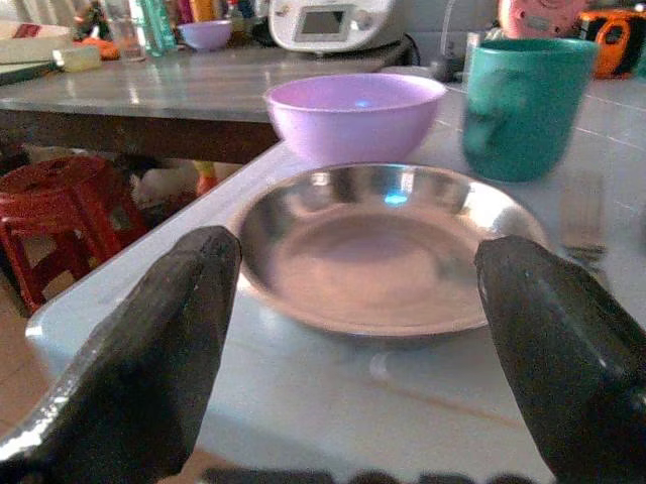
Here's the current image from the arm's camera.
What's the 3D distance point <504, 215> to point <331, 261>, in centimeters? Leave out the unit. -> 10.3
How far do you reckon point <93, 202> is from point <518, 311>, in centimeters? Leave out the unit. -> 109.7
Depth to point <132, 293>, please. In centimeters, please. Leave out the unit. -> 6.8
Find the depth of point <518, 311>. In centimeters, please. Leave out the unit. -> 8.0
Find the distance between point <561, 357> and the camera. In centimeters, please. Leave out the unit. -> 6.6
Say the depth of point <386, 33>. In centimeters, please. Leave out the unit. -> 84.2
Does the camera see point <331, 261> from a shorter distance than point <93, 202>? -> yes
